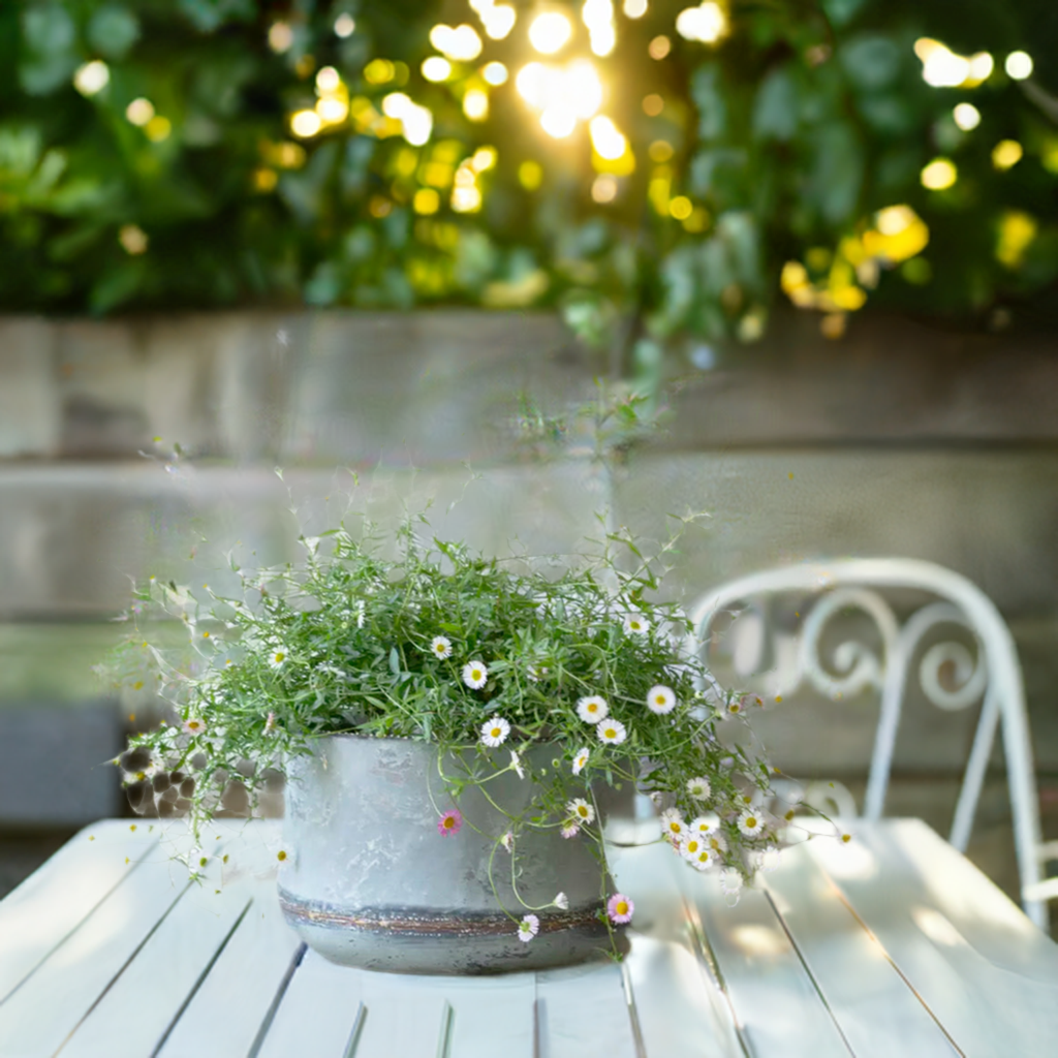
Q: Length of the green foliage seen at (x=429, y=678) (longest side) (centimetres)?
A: 43.2
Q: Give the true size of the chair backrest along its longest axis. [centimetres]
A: 44.6
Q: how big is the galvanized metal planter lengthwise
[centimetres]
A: 23.7
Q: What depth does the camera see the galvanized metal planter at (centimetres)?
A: 107.8
